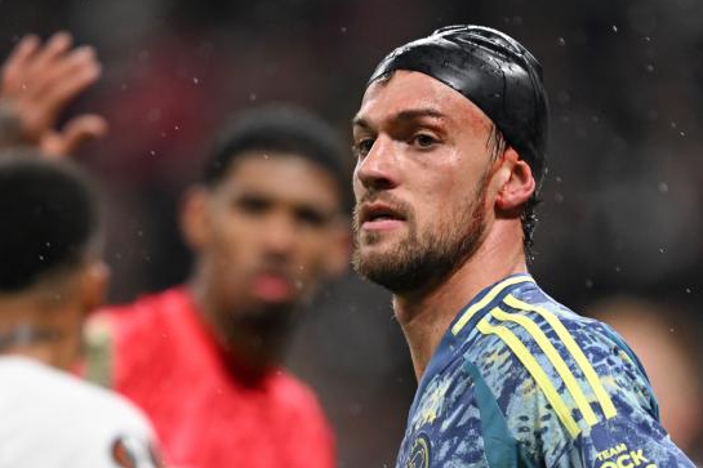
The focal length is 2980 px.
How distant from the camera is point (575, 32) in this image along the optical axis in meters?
23.4

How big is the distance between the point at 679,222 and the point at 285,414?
9458 mm

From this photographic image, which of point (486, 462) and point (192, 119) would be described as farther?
point (192, 119)

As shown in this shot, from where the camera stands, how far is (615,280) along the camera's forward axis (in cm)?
2191

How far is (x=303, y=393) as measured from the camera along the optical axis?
14016 millimetres

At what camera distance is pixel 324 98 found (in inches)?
918

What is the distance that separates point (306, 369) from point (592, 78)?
11.6 ft

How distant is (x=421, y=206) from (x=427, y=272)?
0.14m

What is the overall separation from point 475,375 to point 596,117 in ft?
57.6

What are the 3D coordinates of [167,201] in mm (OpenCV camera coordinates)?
(-1426, -249, 22989)

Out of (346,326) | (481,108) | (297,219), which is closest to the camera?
(481,108)

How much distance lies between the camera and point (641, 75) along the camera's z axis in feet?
77.1

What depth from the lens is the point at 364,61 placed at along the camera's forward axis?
23.7m

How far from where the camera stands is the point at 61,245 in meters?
8.92

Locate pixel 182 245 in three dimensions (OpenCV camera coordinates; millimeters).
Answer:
(-1266, 87, 22288)

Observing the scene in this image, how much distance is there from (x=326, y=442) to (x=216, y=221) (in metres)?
1.18

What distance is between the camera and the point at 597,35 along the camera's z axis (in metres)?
23.5

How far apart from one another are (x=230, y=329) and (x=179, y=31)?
1117cm

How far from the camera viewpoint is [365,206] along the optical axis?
6.29 m

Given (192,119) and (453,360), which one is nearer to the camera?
(453,360)

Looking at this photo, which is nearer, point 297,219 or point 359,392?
point 297,219

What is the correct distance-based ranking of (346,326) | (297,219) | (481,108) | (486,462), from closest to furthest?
(486,462), (481,108), (297,219), (346,326)

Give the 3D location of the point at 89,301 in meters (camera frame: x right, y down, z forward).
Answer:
(-0.78, 0.20, 8.90)
